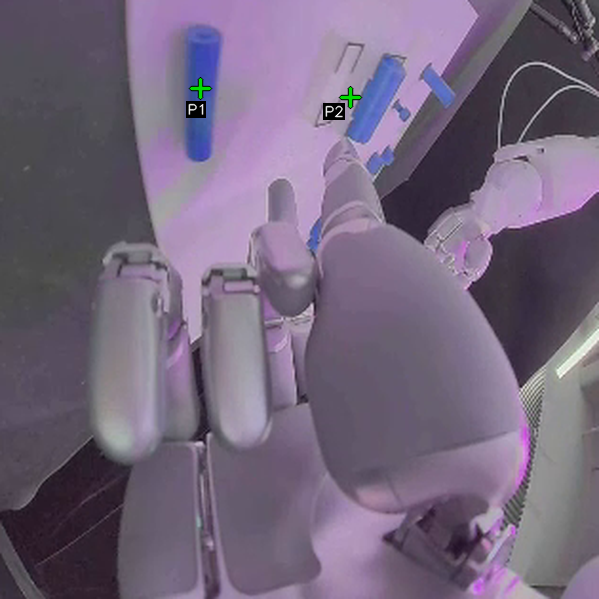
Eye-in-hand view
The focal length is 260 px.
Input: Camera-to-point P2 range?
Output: Roughly 16.5 cm from the viewpoint.
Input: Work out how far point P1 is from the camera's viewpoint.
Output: Close to 8.1 cm.
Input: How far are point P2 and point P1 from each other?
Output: approx 12.8 cm
